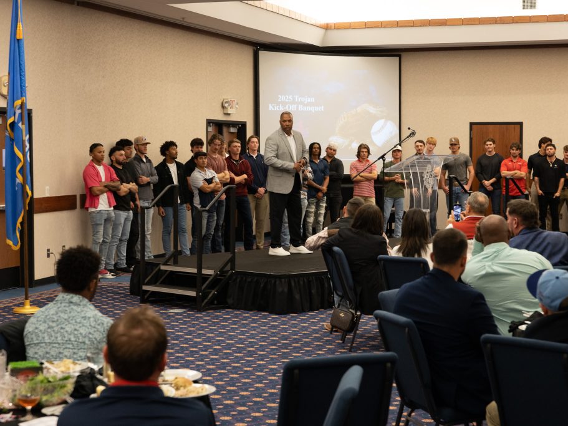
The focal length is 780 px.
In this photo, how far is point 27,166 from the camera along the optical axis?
298 inches

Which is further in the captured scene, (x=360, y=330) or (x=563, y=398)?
(x=360, y=330)

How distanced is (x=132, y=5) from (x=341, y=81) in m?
5.23

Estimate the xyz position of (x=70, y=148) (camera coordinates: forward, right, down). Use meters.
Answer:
(9.97, -2.74, -0.82)

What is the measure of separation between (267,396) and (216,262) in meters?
3.81

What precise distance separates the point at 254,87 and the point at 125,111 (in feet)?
11.4

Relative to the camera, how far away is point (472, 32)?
14055 millimetres

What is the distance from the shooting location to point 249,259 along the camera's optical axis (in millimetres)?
8964

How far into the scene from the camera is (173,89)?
11.8m

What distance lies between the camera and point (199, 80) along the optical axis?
12.4 m

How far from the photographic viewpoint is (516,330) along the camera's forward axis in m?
3.60

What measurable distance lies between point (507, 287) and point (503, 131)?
11275 mm

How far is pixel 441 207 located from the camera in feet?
48.6

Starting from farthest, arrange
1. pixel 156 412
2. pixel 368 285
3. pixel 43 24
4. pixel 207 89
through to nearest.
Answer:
pixel 207 89, pixel 43 24, pixel 368 285, pixel 156 412

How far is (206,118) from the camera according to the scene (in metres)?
12.6

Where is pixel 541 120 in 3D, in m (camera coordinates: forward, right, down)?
(14.64, 4.86, -1.74)

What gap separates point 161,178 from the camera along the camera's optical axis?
10918 mm

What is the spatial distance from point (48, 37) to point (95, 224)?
2.37 metres

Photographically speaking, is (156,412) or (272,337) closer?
(156,412)

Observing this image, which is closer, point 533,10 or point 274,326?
point 274,326

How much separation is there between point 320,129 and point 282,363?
9.03m

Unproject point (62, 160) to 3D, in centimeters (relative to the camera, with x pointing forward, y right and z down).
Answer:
(984, -280, -66)

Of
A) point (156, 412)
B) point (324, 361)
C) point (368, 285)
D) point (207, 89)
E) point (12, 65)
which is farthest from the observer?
point (207, 89)
